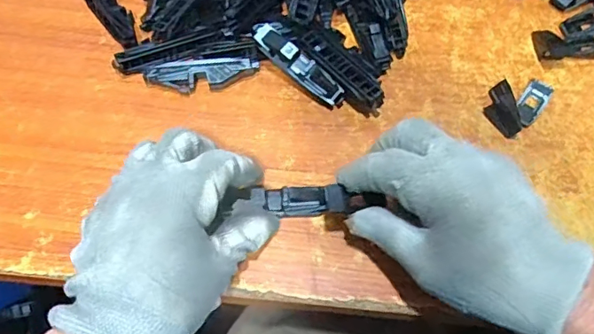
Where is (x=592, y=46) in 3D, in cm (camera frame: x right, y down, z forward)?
(23.6, -9.6, 39.6)

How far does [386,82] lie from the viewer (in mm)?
383

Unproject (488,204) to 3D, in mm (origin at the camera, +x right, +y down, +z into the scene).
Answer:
(94, 18, 244)

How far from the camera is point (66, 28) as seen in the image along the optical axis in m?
0.397

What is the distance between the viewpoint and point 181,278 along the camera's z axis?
0.829ft

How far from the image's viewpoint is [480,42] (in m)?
0.401

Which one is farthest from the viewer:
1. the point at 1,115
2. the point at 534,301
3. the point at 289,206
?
the point at 1,115

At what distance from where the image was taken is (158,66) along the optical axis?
0.368 metres

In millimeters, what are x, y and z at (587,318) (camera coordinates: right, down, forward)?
(136, 71, 232)

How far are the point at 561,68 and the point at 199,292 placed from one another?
12.72 inches

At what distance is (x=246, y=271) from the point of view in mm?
321

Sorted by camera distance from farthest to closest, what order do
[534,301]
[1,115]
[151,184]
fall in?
[1,115] > [151,184] > [534,301]

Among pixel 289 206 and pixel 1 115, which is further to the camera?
pixel 1 115

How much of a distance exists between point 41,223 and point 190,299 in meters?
0.137

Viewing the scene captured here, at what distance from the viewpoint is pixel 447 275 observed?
0.252 meters

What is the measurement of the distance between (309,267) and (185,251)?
0.095 metres

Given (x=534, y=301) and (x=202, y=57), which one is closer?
(x=534, y=301)

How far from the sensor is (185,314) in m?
0.255

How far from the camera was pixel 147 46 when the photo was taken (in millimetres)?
372

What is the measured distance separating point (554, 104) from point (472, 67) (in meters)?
0.066

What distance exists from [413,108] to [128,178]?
211 mm

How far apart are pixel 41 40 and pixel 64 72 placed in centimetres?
3.9

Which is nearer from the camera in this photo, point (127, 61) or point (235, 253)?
point (235, 253)
